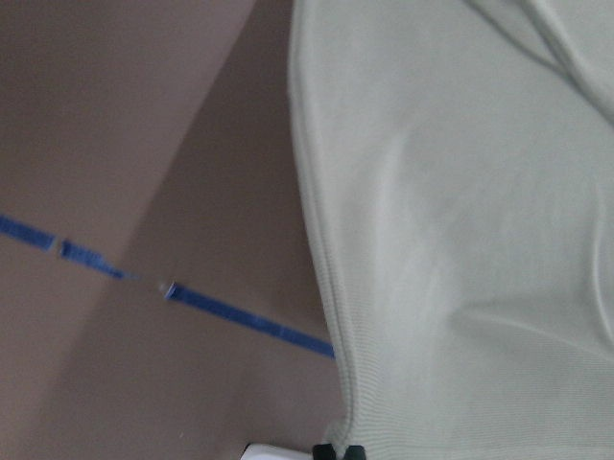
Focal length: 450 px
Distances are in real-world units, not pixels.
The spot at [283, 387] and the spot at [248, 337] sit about 4.6 centimeters from each other.
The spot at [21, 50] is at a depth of 26.3 centimeters.
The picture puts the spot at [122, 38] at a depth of 28.1 centimeters.
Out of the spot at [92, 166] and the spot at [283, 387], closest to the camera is the spot at [92, 166].
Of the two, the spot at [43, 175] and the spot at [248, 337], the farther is the spot at [248, 337].
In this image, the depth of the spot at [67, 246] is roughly 27.8 centimeters.
